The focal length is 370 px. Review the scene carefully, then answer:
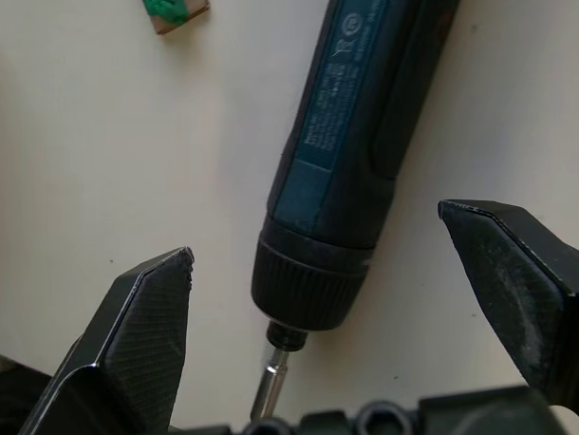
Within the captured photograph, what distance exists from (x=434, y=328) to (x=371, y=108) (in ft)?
0.245

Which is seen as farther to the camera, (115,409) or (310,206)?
(310,206)

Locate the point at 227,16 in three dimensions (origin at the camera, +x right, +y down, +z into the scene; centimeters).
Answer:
(-2.2, -7.2, 13.2)

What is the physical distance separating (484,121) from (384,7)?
0.049 m

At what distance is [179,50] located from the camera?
0.141 metres

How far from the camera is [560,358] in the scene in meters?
0.061

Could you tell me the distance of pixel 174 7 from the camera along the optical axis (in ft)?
0.452

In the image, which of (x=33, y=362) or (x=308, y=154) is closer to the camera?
(x=308, y=154)

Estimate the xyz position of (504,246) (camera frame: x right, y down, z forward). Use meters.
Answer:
(0.043, 0.006, 0.074)

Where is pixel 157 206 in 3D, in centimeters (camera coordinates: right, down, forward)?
(-5.5, -0.4, 15.3)

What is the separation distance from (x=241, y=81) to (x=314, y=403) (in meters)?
0.125

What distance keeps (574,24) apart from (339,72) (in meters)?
0.073

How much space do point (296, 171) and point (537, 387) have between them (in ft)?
0.260

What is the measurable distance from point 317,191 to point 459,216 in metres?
0.041

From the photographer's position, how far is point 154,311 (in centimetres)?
7.9

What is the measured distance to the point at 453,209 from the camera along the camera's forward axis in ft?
0.310

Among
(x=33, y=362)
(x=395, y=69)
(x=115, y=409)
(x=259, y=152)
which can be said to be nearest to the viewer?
(x=115, y=409)

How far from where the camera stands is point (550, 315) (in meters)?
0.062

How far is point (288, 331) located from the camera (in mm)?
125

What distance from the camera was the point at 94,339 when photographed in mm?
65

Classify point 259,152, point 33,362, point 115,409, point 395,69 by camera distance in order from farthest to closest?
point 33,362
point 259,152
point 395,69
point 115,409

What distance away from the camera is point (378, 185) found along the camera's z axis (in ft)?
0.367
